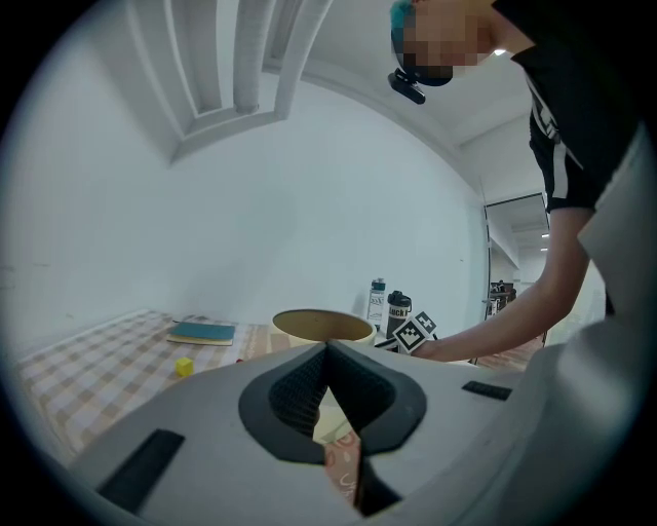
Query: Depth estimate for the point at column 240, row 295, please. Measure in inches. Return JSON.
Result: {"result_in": 24.2}
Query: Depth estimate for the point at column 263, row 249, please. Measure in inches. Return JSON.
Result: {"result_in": 25.8}
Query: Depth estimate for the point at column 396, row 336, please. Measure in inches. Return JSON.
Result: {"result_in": 13.3}
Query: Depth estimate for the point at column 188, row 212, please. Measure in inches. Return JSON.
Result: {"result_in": 21.0}
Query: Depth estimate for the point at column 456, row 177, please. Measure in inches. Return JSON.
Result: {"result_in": 54.2}
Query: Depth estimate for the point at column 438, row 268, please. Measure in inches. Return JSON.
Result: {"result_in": 43.9}
